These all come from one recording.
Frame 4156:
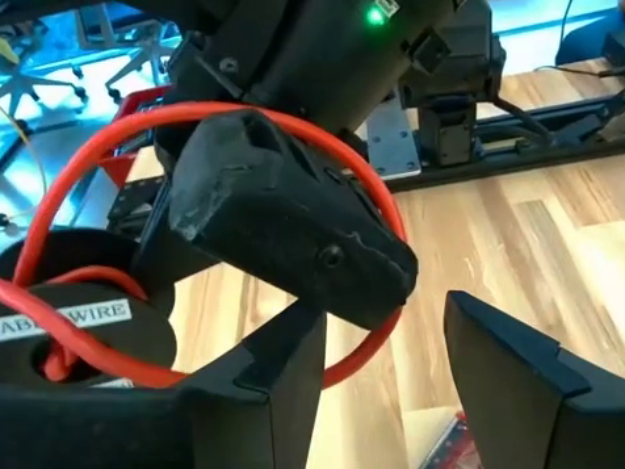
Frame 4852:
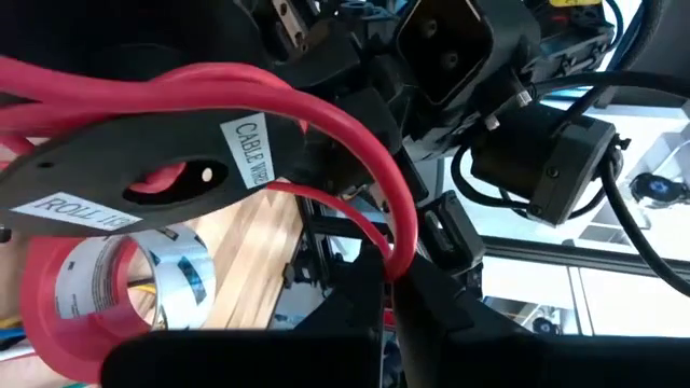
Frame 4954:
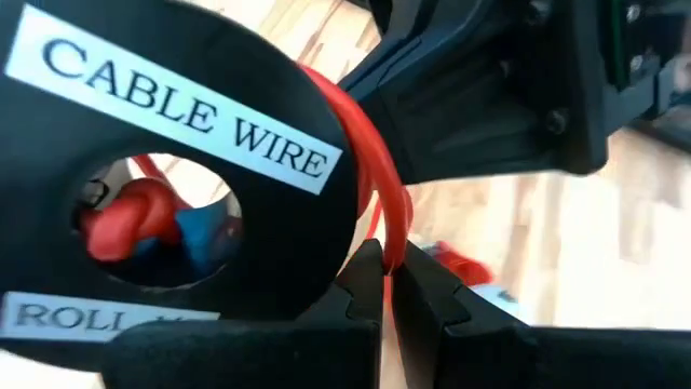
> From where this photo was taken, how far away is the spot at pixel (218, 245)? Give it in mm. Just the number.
60
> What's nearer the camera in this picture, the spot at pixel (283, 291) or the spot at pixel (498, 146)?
spot at pixel (283, 291)
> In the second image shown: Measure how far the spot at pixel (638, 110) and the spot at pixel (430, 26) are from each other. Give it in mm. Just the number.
3550
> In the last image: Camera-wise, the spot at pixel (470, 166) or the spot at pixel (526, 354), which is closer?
spot at pixel (526, 354)
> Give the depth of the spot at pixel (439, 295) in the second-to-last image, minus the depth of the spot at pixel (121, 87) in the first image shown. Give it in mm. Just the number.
-2616
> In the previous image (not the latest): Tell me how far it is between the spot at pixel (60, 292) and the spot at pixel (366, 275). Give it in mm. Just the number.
208
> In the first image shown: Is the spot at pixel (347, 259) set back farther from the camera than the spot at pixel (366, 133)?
nope
